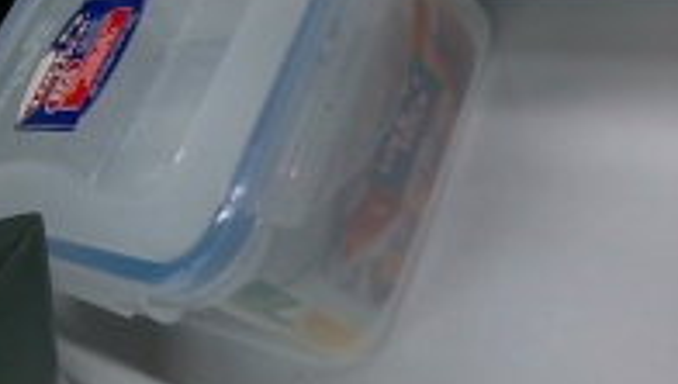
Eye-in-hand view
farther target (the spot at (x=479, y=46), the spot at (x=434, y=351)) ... spot at (x=479, y=46)
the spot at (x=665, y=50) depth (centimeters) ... 18.4
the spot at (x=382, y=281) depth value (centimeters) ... 19.2
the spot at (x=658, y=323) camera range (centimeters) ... 15.5
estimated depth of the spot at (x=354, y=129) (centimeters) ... 17.2
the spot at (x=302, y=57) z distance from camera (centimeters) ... 16.2
